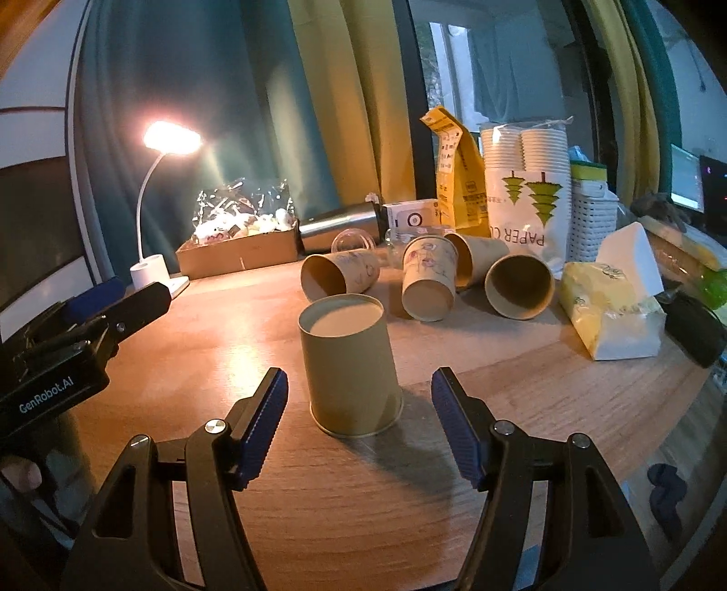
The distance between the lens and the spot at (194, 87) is 40.7cm.
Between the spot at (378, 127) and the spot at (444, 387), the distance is 53.8cm.
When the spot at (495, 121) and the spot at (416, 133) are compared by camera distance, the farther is the spot at (495, 121).
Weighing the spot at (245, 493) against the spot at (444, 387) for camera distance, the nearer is the spot at (444, 387).
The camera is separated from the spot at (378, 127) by 48.8cm.
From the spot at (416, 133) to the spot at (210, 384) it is 62.2cm.
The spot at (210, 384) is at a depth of 23.1cm.
